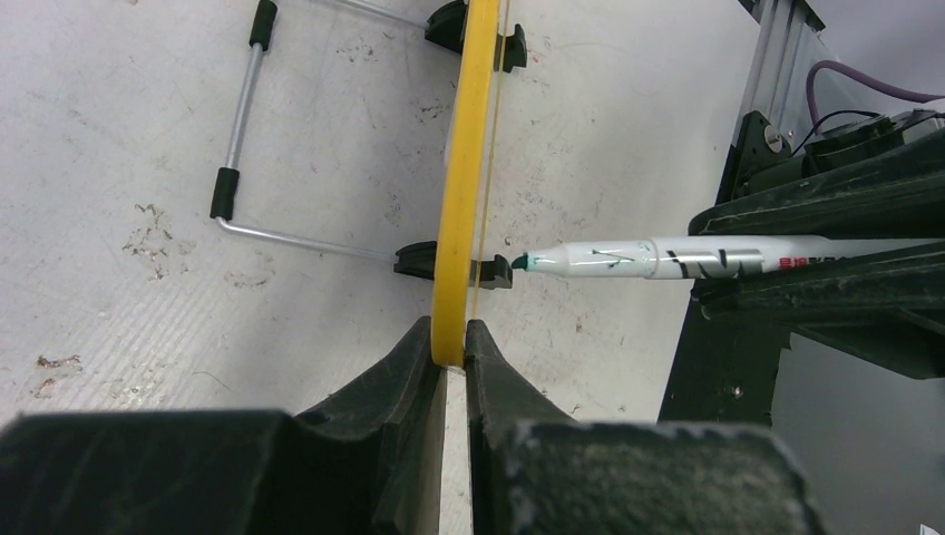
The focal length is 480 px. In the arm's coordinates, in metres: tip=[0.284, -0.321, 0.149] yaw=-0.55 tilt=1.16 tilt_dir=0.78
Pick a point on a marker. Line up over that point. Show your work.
Marker: pixel (693, 256)
Where the gripper would land: (346, 348)
Gap right in the image: about 0.027 m
Gap up in the image: about 0.012 m
Image right, in the arm's axes = (cos(yaw), sin(yaw)) = (cos(-0.55), sin(-0.55)) = (0.853, -0.523)
Image up, in the arm's axes = (-sin(yaw), cos(yaw)) = (0.523, 0.853)
Move = gap right * image right + gap up * image up = 0.027 * (0.853, -0.523) + 0.012 * (0.523, 0.853) = (0.029, -0.004) m
Target = tip + move = (0.284, -0.321) + (0.029, -0.004) = (0.313, -0.325) m
Length of the move = sqrt(0.029^2 + (-0.004)^2) = 0.029 m
Lined up to begin with (within 0.02 m)? 0.029 >= 0.02, so no
